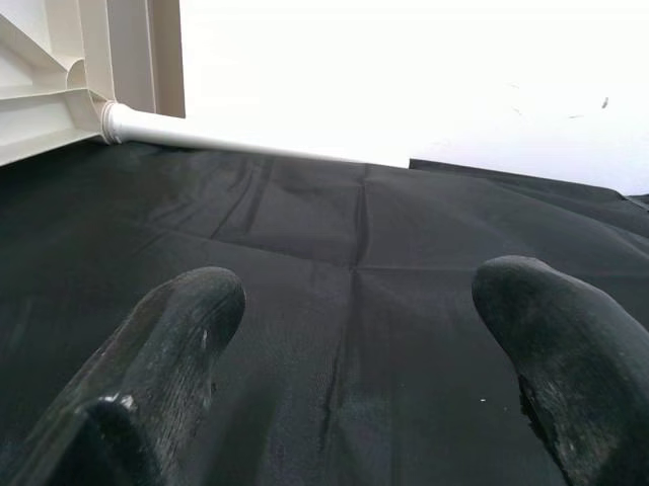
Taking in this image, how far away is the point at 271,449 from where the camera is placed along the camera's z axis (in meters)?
0.162

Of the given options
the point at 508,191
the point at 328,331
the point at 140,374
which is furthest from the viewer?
the point at 508,191

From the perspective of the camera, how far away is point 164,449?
0.065m

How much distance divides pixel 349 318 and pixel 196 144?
1.111ft

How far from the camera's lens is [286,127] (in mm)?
527

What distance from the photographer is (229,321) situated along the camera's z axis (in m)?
0.088

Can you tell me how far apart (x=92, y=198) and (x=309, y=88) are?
0.938 ft

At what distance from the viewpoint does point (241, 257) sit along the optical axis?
293 mm

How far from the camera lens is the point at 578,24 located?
472 millimetres

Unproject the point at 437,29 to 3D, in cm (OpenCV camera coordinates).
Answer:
(13.4, -24.5, 48.3)

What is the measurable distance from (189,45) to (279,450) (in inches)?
19.56

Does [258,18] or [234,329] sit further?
[258,18]

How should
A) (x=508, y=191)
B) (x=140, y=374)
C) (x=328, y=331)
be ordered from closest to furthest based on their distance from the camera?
1. (x=140, y=374)
2. (x=328, y=331)
3. (x=508, y=191)

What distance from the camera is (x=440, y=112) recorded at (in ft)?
1.674

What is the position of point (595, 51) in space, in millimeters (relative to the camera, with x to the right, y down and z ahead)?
(320, -217, 478)

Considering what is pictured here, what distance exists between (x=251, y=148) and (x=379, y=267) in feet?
0.895

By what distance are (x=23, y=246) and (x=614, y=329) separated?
0.324 m

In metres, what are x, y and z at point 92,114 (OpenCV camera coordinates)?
(-0.252, -0.131, 0.441)

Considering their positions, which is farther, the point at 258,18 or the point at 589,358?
the point at 258,18

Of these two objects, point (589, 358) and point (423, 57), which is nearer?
point (589, 358)

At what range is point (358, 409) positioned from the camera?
0.184 metres

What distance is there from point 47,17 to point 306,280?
0.342m

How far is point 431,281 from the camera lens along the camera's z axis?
11.31 inches
